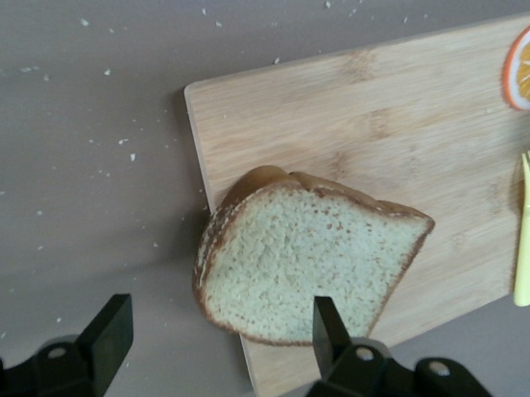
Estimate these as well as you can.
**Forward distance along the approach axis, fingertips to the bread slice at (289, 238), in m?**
0.050

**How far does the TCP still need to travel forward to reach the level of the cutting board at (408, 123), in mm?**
77

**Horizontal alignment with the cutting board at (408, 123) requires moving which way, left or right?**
right

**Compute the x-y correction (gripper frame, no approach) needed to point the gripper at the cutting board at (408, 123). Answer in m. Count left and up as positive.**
(-0.111, 0.084)

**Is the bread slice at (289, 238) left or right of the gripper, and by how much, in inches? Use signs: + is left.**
-1.3

